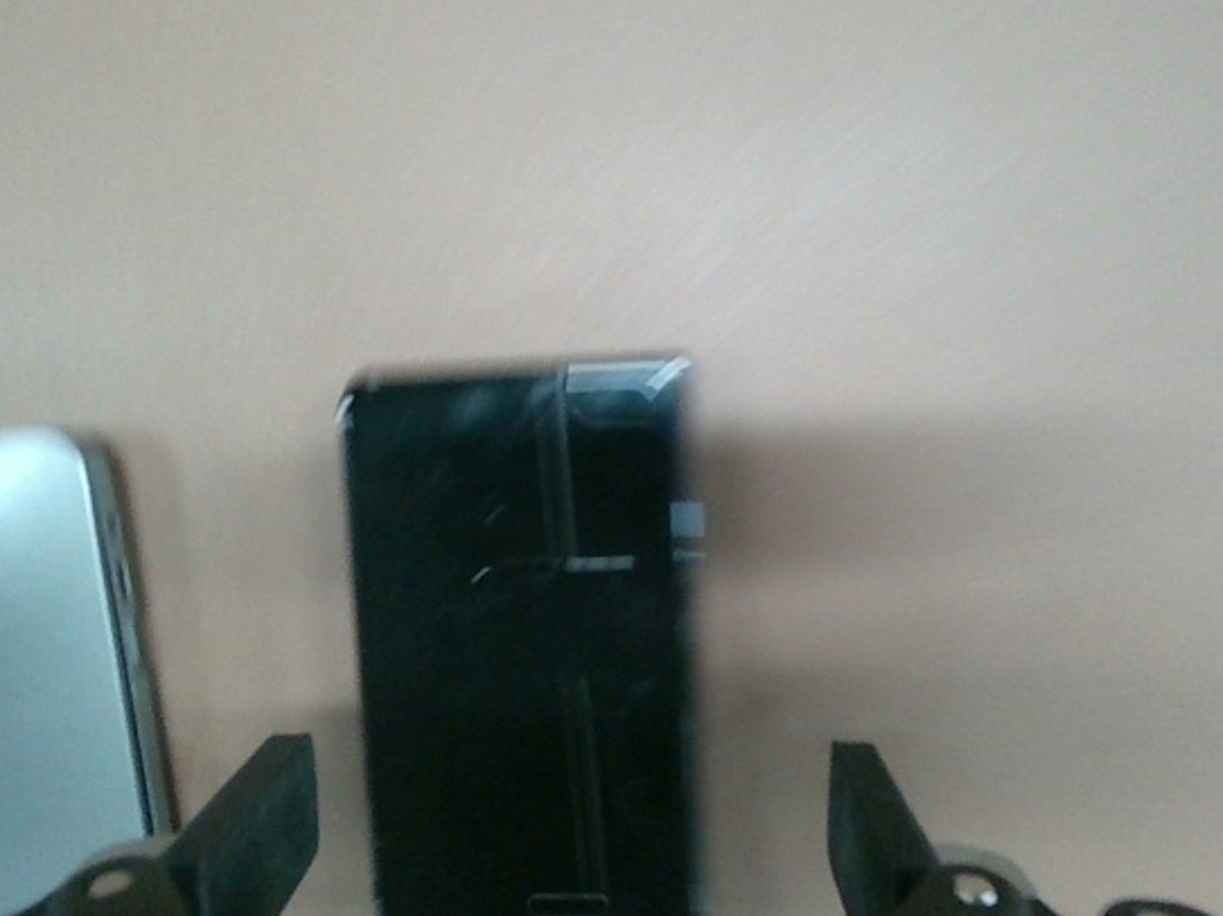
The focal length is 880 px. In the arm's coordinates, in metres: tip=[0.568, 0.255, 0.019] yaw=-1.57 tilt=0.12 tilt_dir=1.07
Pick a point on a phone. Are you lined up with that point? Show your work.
Phone: pixel (517, 646)
Where the gripper would land: (591, 738)
Gap right in the picture ≈ -0.015 m
Gap up in the picture ≈ 0.019 m
Picture right, in the arm's axes = (cos(yaw), sin(yaw)) = (cos(-1.57), sin(-1.57)) = (0.001, -1.000)
Picture up, in the arm's axes = (-sin(yaw), cos(yaw)) = (1.000, 0.001)
Move = gap right × picture right + gap up × picture up = -0.015 × (0.001, -1.000) + 0.019 × (1.000, 0.001) = (0.019, 0.015) m
Goal = tip + move = (0.568, 0.255) + (0.019, 0.015) = (0.587, 0.270) m
Length of the move = √(0.019² + 0.015²) = 0.024 m
Lined up (within 0.02 m)? 0.024 ≥ 0.02, so no
